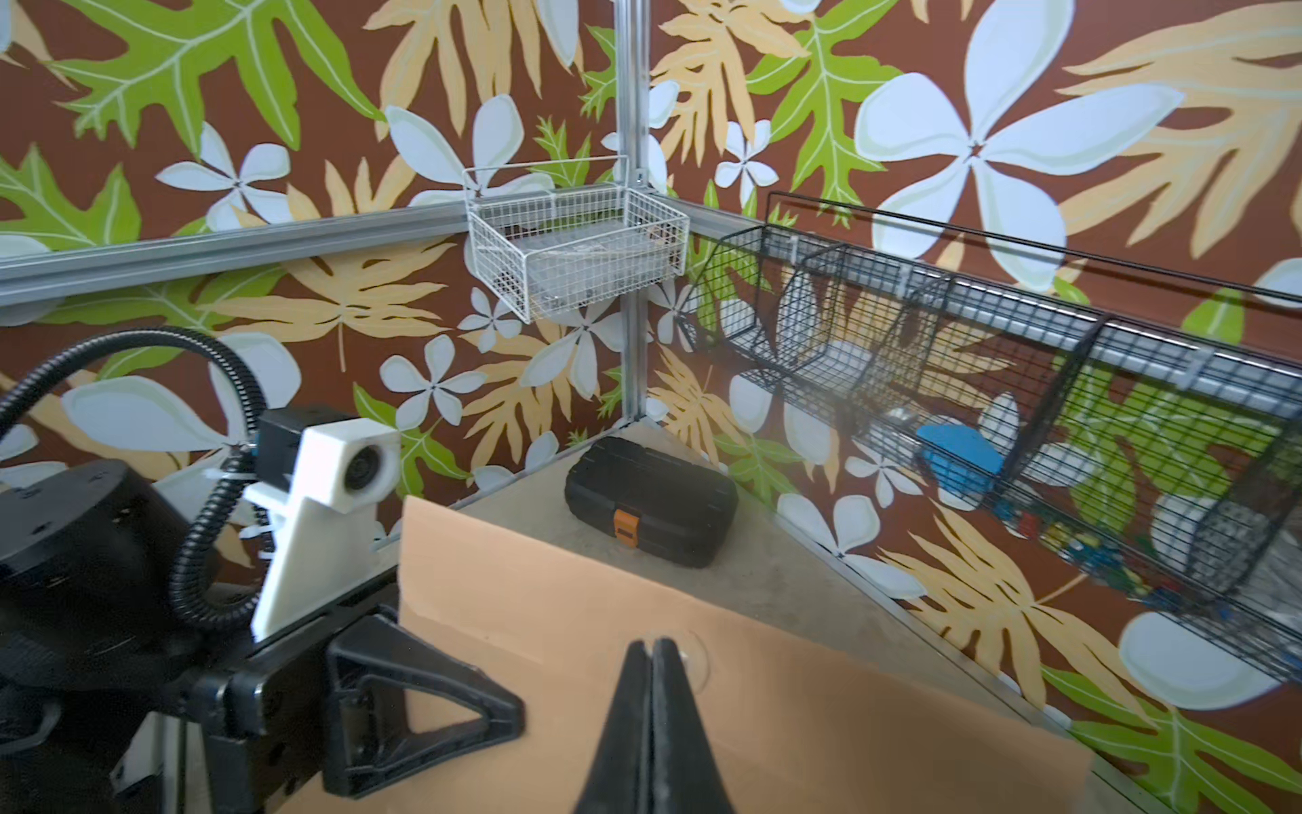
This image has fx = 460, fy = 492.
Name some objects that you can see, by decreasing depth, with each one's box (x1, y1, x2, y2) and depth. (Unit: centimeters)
1. black plastic case: [565, 437, 738, 568], 65.2 cm
2. white wire basket: [463, 155, 689, 323], 55.7 cm

